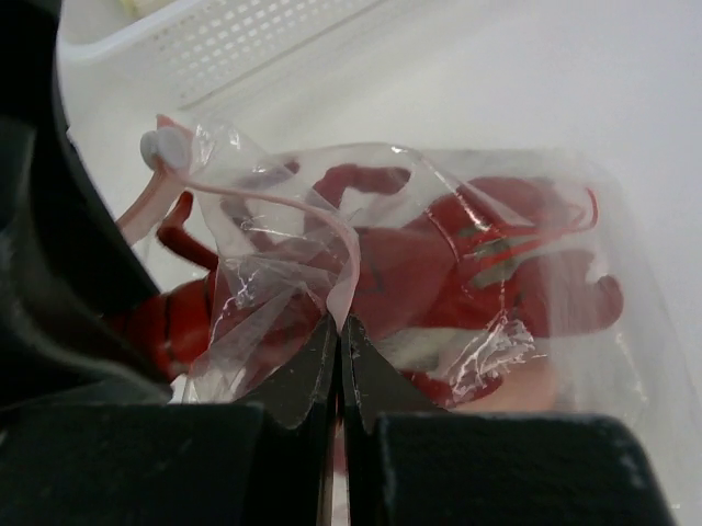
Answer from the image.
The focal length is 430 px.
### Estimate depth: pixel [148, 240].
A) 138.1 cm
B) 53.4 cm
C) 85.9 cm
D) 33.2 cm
D) 33.2 cm

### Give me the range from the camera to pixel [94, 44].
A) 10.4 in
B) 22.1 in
A) 10.4 in

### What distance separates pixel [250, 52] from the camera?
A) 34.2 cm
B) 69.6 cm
A) 34.2 cm

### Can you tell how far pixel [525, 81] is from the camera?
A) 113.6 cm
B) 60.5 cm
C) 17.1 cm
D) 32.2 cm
D) 32.2 cm

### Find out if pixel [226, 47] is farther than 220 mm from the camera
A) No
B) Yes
B) Yes

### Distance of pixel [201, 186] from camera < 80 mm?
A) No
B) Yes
A) No

